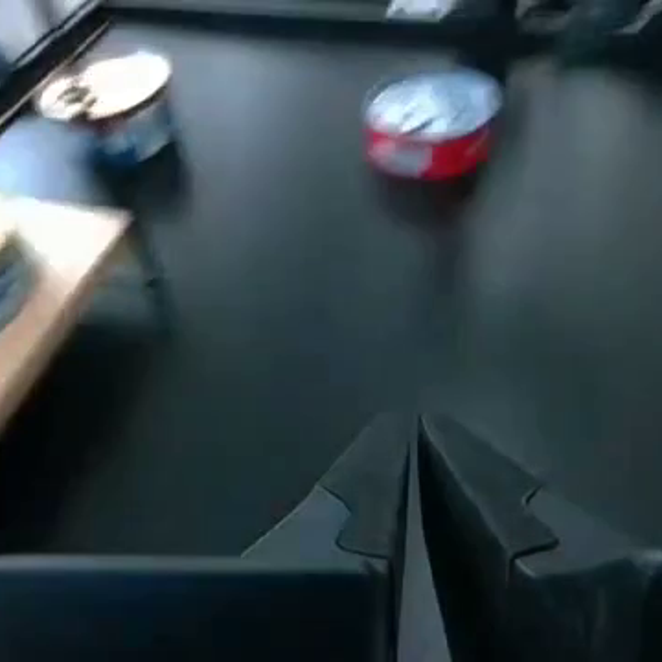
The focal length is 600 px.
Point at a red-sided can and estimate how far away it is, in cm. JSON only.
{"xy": [429, 116], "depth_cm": 38.6}
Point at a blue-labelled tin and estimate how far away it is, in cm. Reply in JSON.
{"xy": [111, 98], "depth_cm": 39.5}
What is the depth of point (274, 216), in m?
0.375
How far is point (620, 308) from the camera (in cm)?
31.6
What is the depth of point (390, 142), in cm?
38.2
